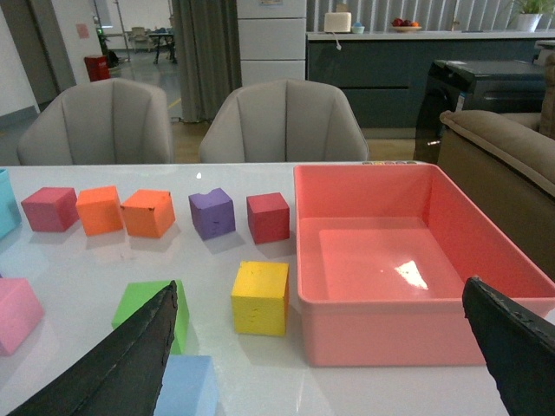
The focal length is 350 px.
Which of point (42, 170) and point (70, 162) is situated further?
point (70, 162)

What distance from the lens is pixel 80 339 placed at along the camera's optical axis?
411 millimetres

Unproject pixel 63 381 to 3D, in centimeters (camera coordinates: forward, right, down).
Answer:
(6.5, -4.1, 3.2)

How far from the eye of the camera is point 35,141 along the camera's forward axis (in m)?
1.029

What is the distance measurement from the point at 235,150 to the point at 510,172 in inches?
37.12

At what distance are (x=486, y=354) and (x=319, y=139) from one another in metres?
1.003

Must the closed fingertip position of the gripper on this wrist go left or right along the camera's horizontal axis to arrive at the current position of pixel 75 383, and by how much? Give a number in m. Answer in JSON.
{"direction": "left", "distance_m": 0.046}

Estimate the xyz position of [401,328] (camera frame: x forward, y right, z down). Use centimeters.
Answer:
(33.1, 11.9, 11.2)

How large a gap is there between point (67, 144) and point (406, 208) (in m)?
1.018

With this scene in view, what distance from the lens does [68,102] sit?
104.2cm

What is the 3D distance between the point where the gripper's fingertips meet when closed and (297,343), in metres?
0.330

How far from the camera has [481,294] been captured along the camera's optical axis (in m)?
0.091

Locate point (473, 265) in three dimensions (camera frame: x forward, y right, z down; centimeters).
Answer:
(45.7, 26.0, 7.1)

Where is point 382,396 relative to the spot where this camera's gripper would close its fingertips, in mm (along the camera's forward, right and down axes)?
(245, 98, 163)

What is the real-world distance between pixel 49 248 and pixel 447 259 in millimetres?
644

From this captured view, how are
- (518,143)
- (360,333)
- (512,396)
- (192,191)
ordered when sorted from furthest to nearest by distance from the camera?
(518,143) > (192,191) > (360,333) > (512,396)

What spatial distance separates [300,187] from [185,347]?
1.070 feet

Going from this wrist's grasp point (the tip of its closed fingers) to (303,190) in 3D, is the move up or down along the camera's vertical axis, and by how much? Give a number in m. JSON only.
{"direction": "up", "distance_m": 0.062}

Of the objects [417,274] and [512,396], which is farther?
[417,274]

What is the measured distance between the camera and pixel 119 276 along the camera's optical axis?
509 mm

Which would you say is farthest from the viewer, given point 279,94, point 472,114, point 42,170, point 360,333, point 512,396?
point 472,114

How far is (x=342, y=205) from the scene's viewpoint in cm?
62.8

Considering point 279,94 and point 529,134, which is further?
point 529,134

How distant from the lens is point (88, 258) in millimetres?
550

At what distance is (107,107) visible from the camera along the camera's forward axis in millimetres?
1053

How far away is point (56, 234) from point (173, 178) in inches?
10.94

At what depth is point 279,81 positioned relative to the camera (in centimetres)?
104.8
